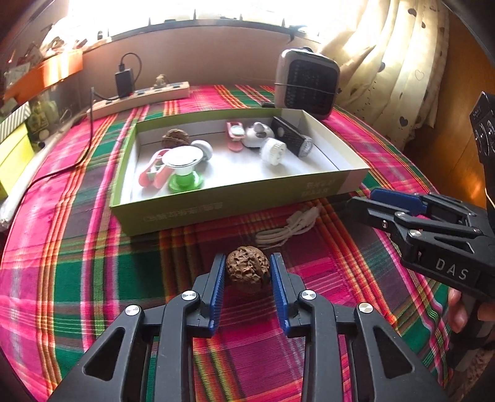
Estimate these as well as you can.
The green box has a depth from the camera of 137 mm.
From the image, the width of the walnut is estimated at 26 mm.
